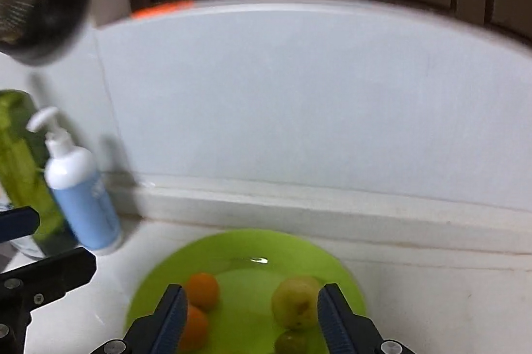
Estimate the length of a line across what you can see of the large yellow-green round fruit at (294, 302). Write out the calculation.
Physical span ≈ 4.4 cm
Opposite edges: (292, 329), (297, 276)
Span in pixels = √((297 − 292)² + (329 − 276)²) = 53 px
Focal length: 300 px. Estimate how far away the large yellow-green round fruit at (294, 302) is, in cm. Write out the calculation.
Distance from the camera = focal length × physical span / span in pixels = 300 × 4.4 / 53 = 24.9 cm
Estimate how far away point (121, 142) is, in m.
0.332
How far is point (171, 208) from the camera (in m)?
0.366
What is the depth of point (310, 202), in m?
0.324
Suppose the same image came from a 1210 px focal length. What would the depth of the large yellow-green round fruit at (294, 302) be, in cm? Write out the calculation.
Distance from the camera = focal length × physical span / span in pixels = 1210 × 4.4 / 53 = 100.5 cm
